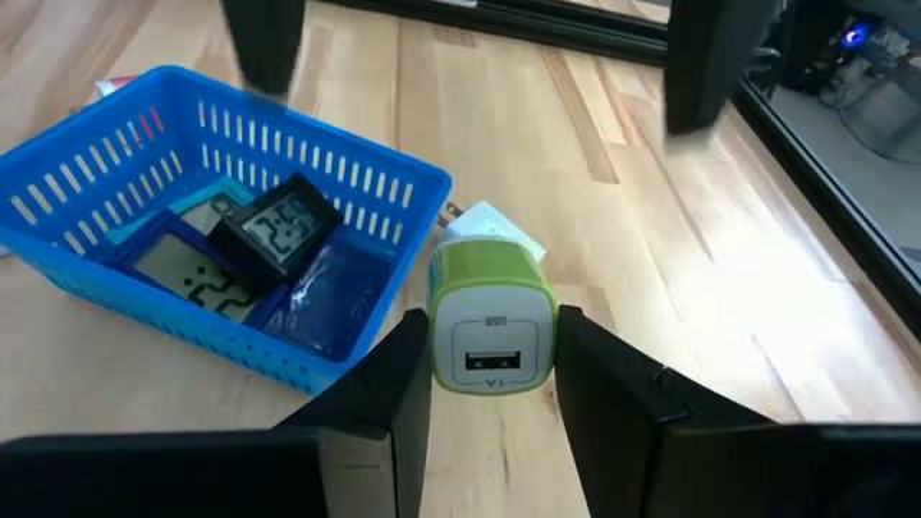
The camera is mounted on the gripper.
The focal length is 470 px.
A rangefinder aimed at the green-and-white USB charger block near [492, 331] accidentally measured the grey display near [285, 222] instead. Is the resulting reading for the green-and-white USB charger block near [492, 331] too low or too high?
Too high.
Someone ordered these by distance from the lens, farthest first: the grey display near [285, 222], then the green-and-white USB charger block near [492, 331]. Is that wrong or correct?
Correct.
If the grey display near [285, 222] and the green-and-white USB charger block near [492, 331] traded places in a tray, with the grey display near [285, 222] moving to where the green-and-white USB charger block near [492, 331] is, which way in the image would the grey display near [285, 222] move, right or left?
Right.
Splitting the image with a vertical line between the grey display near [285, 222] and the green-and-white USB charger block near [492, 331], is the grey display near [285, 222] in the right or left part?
Left.
